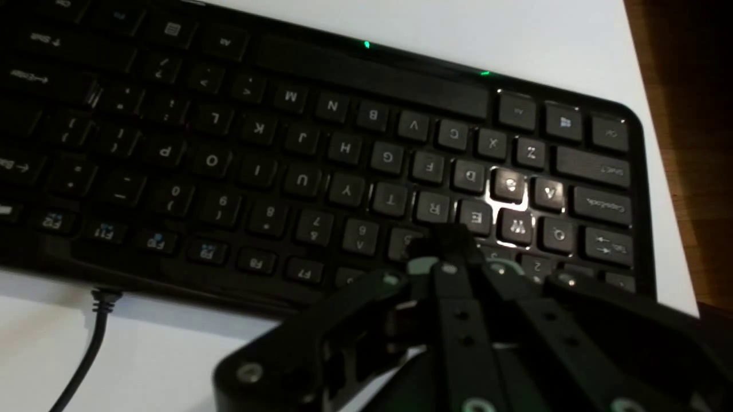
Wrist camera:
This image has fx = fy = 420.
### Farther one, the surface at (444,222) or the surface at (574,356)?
The surface at (444,222).

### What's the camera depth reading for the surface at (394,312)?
11.9 cm.

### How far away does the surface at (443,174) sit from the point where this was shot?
18.8 cm.

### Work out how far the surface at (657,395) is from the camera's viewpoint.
7.3 cm.

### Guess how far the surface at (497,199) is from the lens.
18.7 cm.

